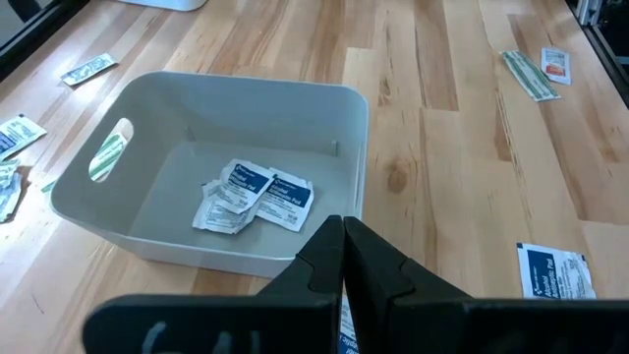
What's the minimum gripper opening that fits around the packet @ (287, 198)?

42mm

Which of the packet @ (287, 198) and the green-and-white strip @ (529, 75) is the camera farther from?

the green-and-white strip

